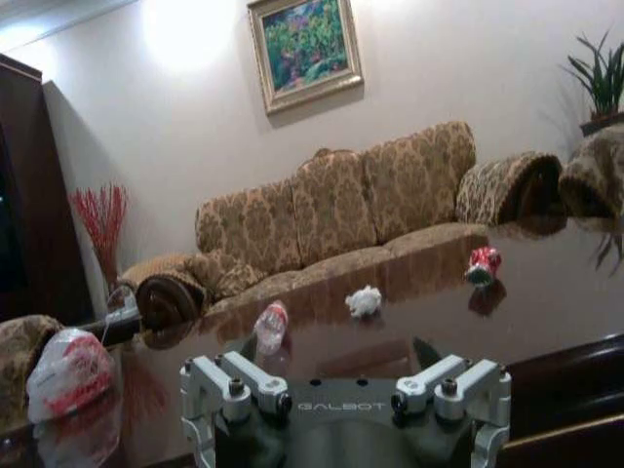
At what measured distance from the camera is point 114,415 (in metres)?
0.605

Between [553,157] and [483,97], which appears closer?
[553,157]

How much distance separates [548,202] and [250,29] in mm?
2167

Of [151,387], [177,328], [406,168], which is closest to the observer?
[151,387]

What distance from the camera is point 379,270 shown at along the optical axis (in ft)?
3.509

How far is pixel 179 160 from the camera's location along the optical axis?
2568 millimetres

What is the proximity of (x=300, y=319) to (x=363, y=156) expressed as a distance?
157.5 cm

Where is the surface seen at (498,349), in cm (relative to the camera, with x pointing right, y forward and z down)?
(25.3, 43.0, 11.4)

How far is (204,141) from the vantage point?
100.15 inches

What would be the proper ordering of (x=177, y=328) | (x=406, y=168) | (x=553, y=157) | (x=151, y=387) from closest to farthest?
(x=151, y=387)
(x=177, y=328)
(x=553, y=157)
(x=406, y=168)

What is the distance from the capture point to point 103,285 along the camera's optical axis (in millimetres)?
2674

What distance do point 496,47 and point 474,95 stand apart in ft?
0.991

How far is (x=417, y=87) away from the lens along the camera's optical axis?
2406 mm

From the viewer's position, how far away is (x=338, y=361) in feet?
1.751

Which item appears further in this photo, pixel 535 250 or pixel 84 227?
pixel 84 227

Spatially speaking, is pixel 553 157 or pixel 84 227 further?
pixel 84 227

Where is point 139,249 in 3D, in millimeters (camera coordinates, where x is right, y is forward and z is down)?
(-1468, 2639, 63)

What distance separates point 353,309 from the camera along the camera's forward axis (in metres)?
0.723

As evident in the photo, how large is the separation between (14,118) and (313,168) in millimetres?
2197

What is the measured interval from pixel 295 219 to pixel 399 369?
1798 mm

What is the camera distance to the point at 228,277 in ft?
6.115

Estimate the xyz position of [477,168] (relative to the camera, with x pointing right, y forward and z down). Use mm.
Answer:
(1013, 1957, -331)

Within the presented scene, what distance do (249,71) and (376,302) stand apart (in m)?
2.180
